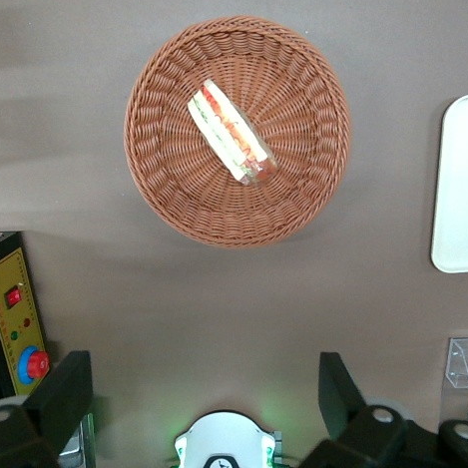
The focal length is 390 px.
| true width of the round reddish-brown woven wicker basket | 29.1 cm |
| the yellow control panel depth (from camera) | 58.2 cm |
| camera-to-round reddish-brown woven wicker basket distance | 55.8 cm |
